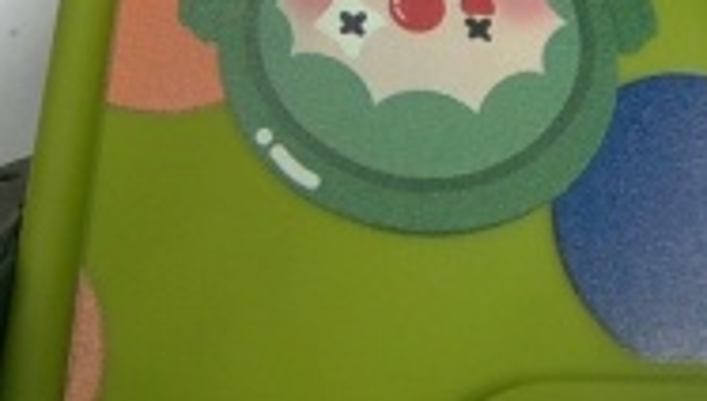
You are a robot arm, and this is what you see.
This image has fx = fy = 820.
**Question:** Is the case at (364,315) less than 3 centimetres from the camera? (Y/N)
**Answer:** N

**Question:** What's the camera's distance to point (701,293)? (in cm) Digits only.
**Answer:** 7.0

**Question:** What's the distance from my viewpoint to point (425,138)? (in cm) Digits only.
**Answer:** 7.2

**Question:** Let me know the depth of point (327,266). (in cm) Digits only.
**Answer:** 6.9

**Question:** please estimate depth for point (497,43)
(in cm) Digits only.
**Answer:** 7.6

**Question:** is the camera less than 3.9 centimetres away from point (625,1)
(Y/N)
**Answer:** N

